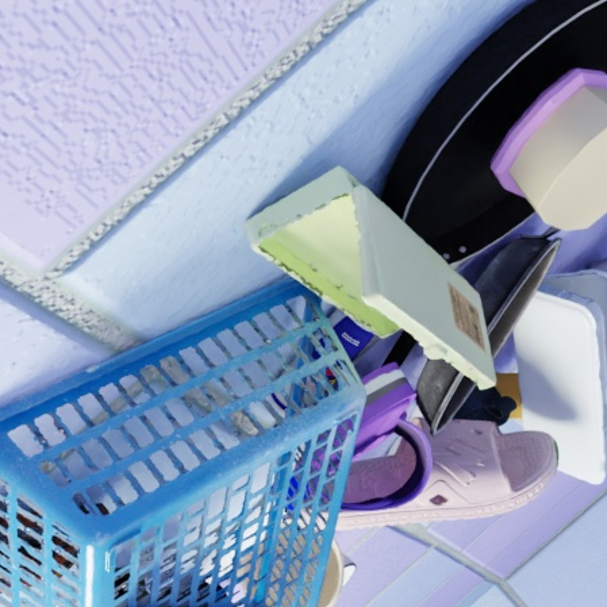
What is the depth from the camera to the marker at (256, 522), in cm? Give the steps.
Edges: (253, 475), (253, 583)
Actual size across the view ≈ 9.6 cm
Size in the image = 583 - 475 = 108 px
Focal length ≈ 1240 px
Depth = focal length · actual size / size in the image = 1240 · 9.6 / 108 = 110.2 cm
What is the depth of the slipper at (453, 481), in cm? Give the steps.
Edges: (348, 479), (558, 461)
Actual size across the view ≈ 18.8 cm
Size in the image = √((558 - 348)² + (479 - 461)²) = 211 px
Depth = focal length · actual size / size in the image = 1240 · 18.8 / 211 = 110.5 cm
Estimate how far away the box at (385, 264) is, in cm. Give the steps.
Edges: (261, 210), (494, 384)
Actual size across the view ≈ 17.1 cm
Size in the image = √((494 - 261)² + (384 - 210)²) = 291 px
Depth = focal length · actual size / size in the image = 1240 · 17.1 / 291 = 72.9 cm
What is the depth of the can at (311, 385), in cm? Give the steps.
Edges: (353, 320), (286, 412)
Actual size across the view ≈ 8.0 cm
Size in the image = √((353 - 286)² + (412 - 320)²) = 114 px
Depth = focal length · actual size / size in the image = 1240 · 8.0 / 114 = 87.0 cm
